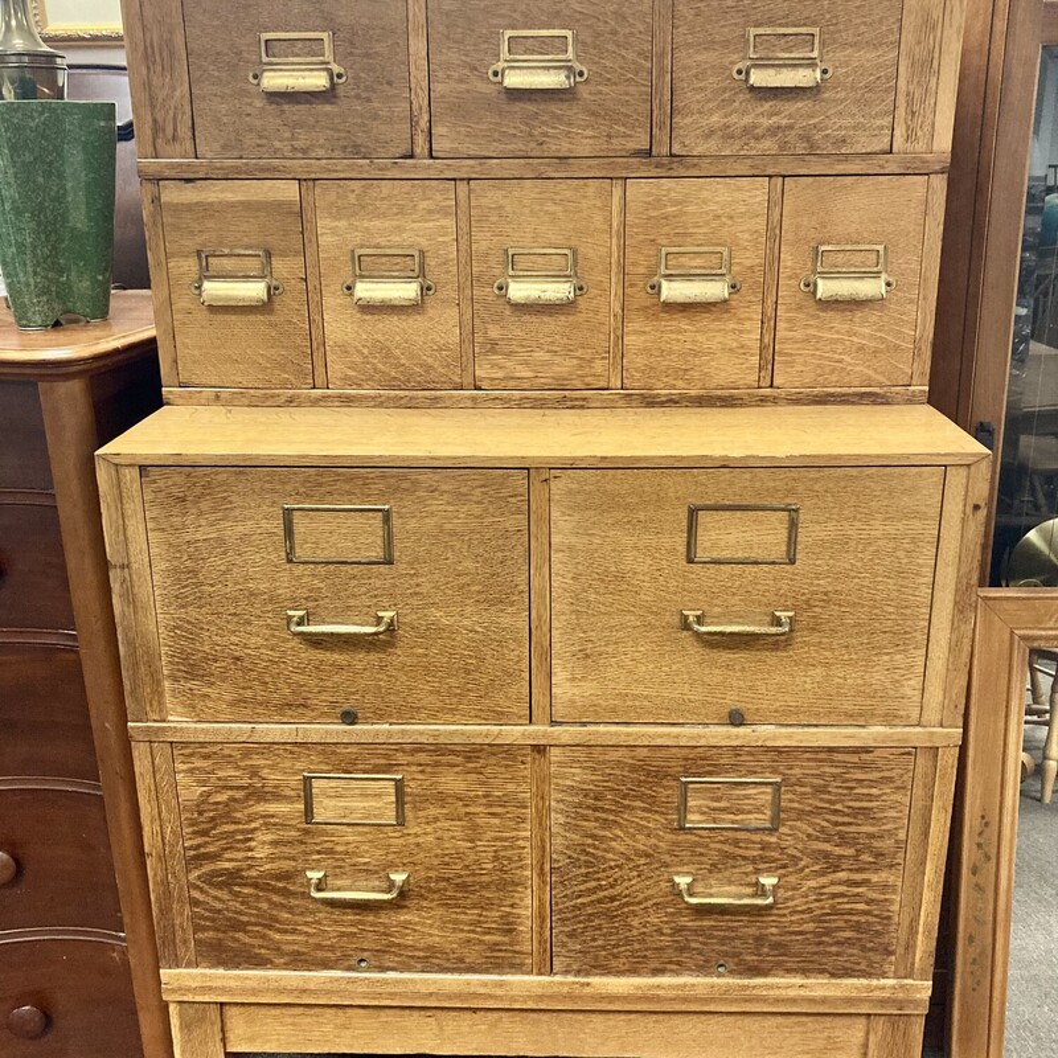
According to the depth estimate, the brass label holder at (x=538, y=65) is 1.56m from the camera.
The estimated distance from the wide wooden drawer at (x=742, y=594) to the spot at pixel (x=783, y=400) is 0.23m.
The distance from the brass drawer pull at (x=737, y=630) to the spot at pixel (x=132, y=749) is 0.60m.
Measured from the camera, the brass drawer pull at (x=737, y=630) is 1.52m away.
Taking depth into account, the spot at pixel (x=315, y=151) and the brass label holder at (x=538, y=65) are 0.23m apart.
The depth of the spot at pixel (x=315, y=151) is 1.59m.
